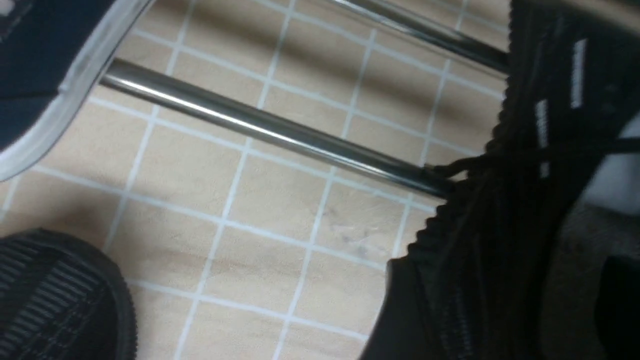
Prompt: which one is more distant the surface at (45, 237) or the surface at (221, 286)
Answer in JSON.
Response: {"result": "surface at (221, 286)"}

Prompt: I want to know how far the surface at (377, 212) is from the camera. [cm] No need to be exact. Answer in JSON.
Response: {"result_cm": 26}

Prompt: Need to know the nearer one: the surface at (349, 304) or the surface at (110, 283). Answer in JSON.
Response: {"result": "surface at (110, 283)"}

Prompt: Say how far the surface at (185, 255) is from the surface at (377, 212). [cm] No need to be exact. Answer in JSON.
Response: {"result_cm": 11}

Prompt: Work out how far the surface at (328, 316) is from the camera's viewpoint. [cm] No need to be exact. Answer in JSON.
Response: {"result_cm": 25}

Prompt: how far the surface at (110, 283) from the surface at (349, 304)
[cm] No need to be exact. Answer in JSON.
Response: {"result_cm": 12}

